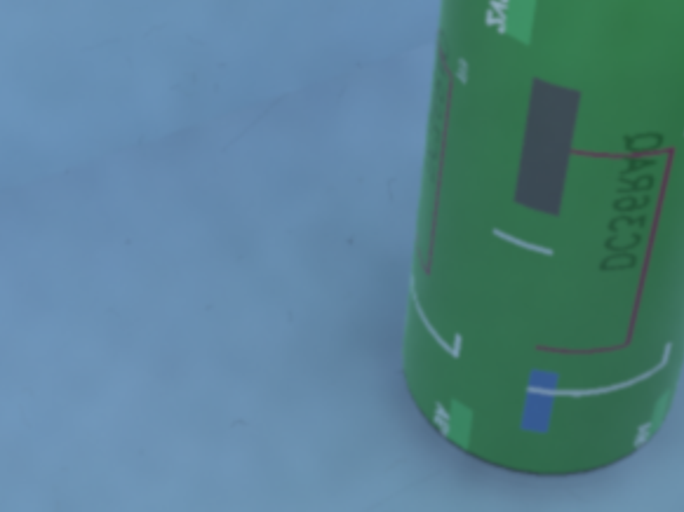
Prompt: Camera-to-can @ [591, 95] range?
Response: 349 mm

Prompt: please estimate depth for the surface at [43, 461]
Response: 425 mm

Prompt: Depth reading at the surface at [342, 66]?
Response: 496 mm

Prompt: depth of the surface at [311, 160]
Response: 480 mm

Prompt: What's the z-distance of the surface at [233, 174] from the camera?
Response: 476 mm

